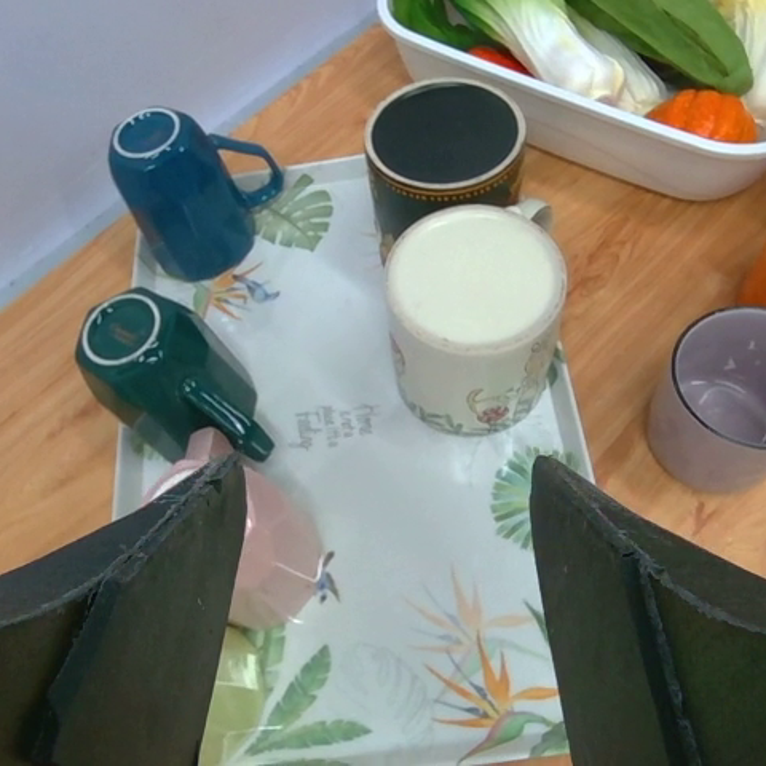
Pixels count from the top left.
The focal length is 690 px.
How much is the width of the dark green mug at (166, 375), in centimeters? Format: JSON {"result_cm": 7.5}
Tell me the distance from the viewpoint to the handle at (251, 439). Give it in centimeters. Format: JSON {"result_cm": 42.4}
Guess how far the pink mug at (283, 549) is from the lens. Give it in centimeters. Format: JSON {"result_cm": 38.7}
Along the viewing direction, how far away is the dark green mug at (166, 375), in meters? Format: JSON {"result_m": 0.391}
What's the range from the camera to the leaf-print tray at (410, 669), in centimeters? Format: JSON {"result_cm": 40.0}
